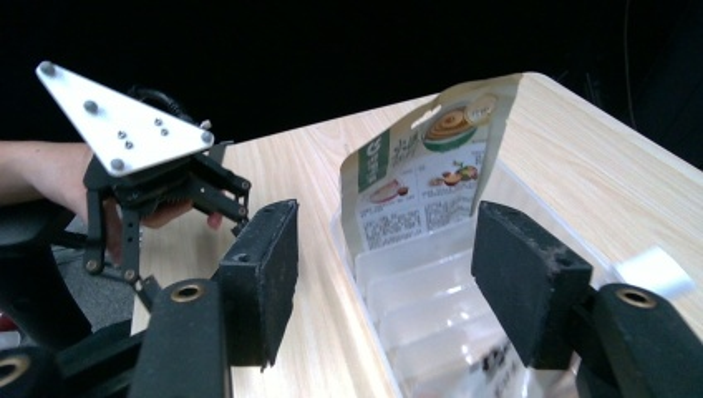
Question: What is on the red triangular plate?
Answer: The triangular plate is white; it has bolts or screws

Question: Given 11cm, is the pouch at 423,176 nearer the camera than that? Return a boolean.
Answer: False

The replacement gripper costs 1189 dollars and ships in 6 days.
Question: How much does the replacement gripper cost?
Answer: 1189 dollars

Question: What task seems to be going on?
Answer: Handling a food pouch at a bin

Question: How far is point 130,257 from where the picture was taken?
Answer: 23.8cm.

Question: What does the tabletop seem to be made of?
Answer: Light wood or wood laminate

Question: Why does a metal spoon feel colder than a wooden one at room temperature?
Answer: Metal conducts heat away from your hand faster than wood does.

